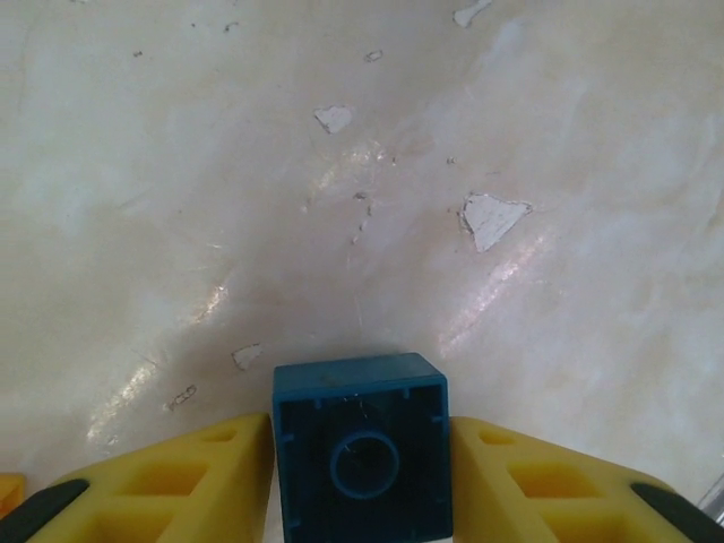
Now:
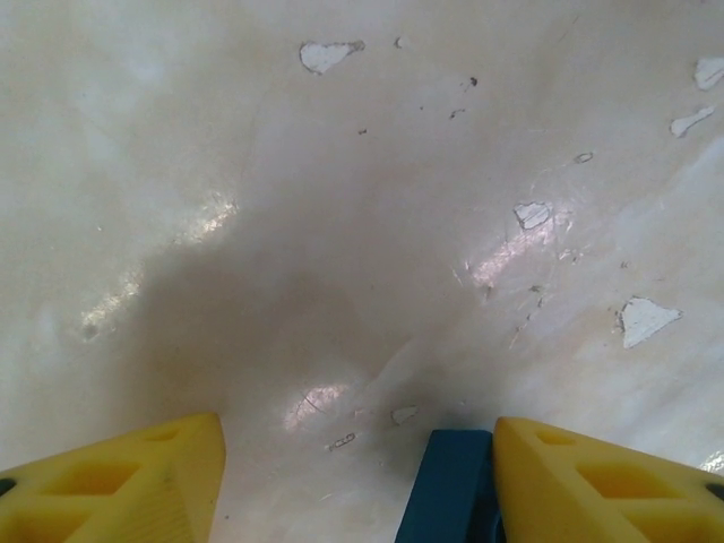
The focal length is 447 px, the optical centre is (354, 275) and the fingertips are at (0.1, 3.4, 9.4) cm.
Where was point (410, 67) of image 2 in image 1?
out of view
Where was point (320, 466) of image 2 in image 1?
[163, 430]
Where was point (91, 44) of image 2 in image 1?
out of view
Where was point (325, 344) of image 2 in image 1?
[139, 282]
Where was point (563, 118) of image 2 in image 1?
[341, 20]
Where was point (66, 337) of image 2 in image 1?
out of view
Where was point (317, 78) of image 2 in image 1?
[80, 6]
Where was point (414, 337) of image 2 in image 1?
[237, 264]
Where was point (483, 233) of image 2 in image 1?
[287, 142]
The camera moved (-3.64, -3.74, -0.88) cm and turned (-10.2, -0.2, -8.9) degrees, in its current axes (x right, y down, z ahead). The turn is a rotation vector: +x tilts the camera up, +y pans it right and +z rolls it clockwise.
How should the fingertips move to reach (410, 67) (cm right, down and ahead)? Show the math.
Same point in image 1: out of view, so can't triangulate
Depth by eye ≈ 8.6 cm
Right of the camera = (x − centre x) × depth / focal length = (410 − 354) × 8.6 / 447 = 1.1 cm
Down from the camera = (y − centre y) × depth / focal length = (67 − 275) × 8.6 / 447 = -4.0 cm
Offset = (right, down, depth) − fingertips = (1.1, -4.0, 8.6) − (0.1, 3.4, 9.4) = (1.0, -7.4, -0.8) cm
If I closed now, would that point be between the fingertips? no
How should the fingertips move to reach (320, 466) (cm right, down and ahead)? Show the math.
Same point in image 1: (163, 430)
Lens distortion: small
With the camera's turn undone = (163, 430) rotated by (10.2, 0.2, 8.9) degrees = (157, 316)
Shift in x = 157 − 320 = -163 px
Pixels from centre = 157 − 354 = -197 px
Depth = (focal length × move right − pixels from centre × move ahead) / shift = (447 × (-3.64) − (-197) × (-0.88)) / (-163) = (-1627.08 − 173.36) / (-163) = -1800.44 / (-163) = 11.0 cm
Right of the camera = (x − centre x) × depth / focal length = (320 − 354) × 11.0 / 447 = -0.8 cm
Down from the camera = (y − centre y) × depth / focal length = (466 − 275) × 11.0 / 447 = 4.7 cm
Offset = (right, down, depth) − fingertips = (-0.8, 4.7, 11.0) − (0.1, 3.4, 9.4) = (-0.9, 1.3, 1.6) cm
If I closed now, would that point be between the fingertips? no
